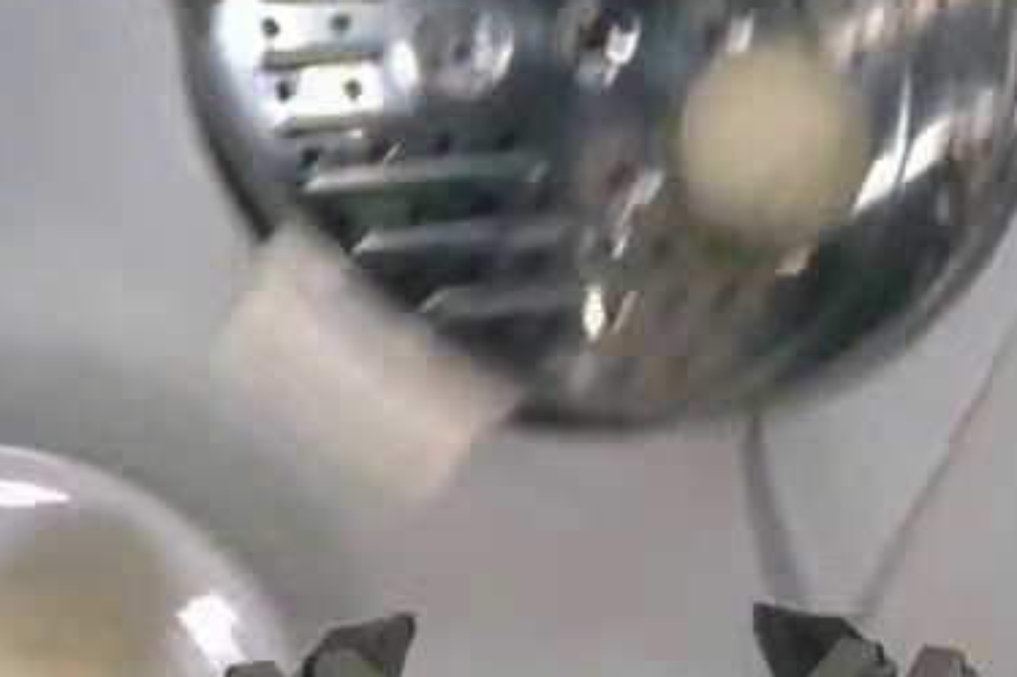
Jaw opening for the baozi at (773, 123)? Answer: 68 mm
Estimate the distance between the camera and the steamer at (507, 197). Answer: 324 mm
